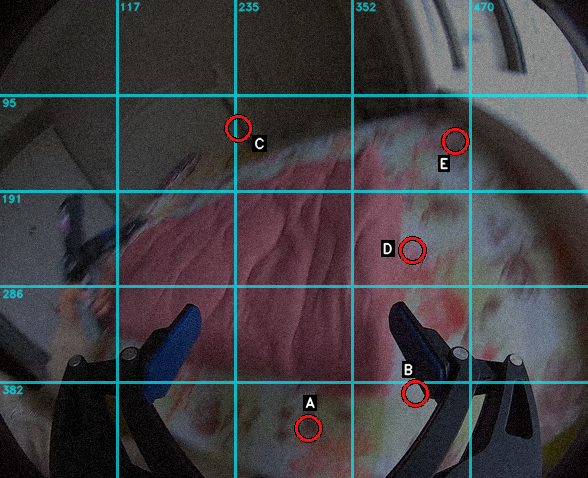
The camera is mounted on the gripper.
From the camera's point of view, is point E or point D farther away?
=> point E
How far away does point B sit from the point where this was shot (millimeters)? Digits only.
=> 128
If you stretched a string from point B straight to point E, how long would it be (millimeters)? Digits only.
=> 380
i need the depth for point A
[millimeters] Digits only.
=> 142
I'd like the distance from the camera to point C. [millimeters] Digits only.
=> 1121
